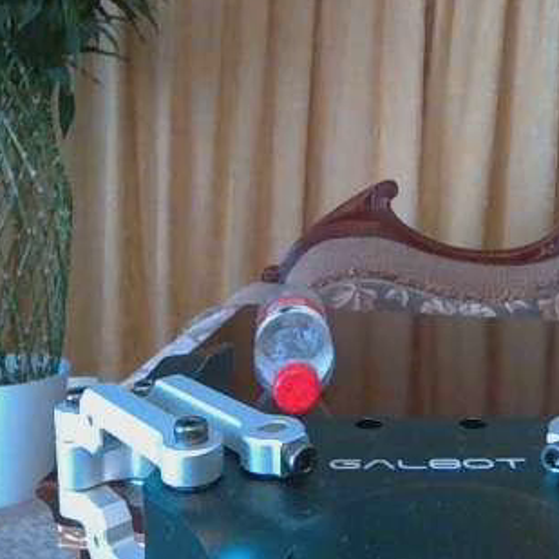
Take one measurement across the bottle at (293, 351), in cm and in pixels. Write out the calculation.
Real span ≈ 6.2 cm
Edge pixels: (254, 351), (333, 351)
Span in pixels = 333 − 254 = 79 px
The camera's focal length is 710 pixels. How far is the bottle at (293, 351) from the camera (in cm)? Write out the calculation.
Distance from the camera = focal length × real span ÷ span in pixels = 710 × 6.2 ÷ 79 = 55.7 cm
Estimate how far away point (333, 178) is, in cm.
255.4
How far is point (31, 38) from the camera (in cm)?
186.0
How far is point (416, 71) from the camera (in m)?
2.459
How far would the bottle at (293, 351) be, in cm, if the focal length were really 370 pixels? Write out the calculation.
Distance from the camera = focal length × real span ÷ span in pixels = 370 × 6.2 ÷ 79 = 29.0 cm
